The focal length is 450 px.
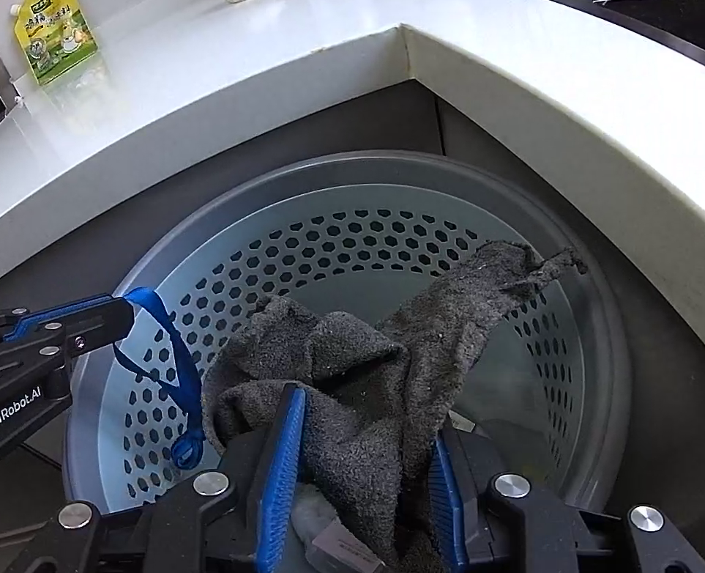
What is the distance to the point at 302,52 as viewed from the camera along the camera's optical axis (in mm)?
222

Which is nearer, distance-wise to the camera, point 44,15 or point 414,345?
point 414,345

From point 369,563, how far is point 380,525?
0.808ft

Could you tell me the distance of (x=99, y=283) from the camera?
27.6 cm

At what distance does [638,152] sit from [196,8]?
60.1 centimetres

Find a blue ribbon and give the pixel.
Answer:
(189,391)

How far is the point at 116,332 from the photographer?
0.567ft

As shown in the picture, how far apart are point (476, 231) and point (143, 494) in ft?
0.753

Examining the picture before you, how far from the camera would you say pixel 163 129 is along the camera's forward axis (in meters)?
0.222

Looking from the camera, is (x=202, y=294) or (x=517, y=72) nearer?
(x=517, y=72)

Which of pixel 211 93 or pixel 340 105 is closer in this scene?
pixel 211 93

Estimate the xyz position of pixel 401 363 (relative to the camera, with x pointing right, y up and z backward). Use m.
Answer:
(0.013, -0.021, -0.120)

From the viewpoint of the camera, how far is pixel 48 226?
23.0 centimetres

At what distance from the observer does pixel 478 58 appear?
0.169 meters

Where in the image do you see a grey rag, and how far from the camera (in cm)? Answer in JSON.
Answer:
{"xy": [359, 359], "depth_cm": 12.5}

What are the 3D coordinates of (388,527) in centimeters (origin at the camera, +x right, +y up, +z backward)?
(0.8, -5.6, -9.4)

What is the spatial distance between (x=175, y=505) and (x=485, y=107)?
187 millimetres

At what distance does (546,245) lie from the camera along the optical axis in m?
0.186

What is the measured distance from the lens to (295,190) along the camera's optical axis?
0.269 meters
